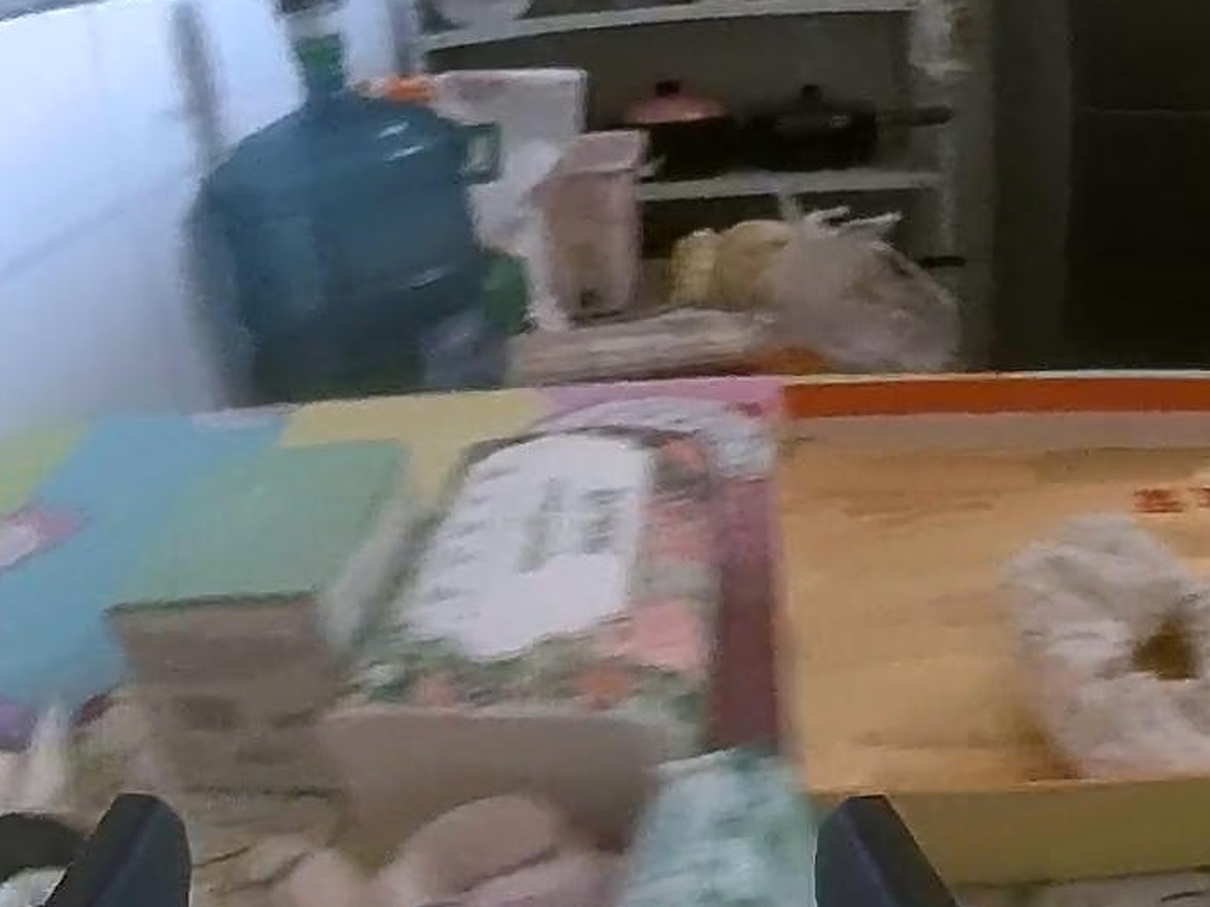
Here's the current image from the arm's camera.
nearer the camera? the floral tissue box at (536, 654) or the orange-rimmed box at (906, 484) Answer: floral tissue box
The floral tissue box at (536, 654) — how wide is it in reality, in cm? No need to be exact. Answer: 8
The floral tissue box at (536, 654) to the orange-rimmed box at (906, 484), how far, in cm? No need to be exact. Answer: 21
